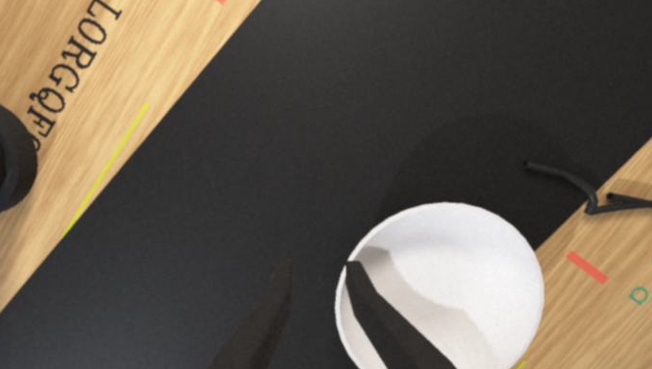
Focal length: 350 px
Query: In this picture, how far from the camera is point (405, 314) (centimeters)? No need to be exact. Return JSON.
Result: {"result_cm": 30}
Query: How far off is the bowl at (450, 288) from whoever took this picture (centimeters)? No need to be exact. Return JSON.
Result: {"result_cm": 29}
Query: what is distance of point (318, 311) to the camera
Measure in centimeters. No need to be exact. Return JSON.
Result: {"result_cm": 29}
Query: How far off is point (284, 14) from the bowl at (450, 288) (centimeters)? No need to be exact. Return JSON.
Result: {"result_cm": 25}
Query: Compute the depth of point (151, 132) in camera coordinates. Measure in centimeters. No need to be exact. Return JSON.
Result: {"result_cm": 25}
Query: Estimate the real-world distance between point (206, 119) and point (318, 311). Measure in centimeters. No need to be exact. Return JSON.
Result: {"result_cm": 18}
